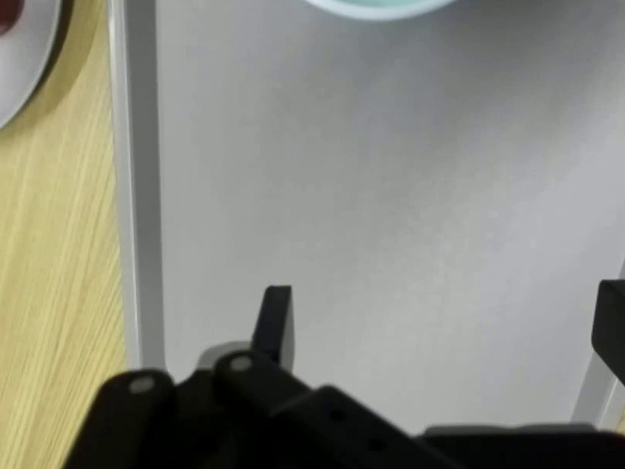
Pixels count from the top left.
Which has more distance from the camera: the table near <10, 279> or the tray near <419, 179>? Looks like the table.
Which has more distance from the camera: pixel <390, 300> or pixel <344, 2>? That would be pixel <390, 300>.
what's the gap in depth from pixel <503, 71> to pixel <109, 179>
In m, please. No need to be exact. Roughly 0.08 m.
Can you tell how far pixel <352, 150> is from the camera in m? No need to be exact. That's 0.31 m.
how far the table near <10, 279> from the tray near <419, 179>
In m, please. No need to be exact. Straight line: 0.30 m.
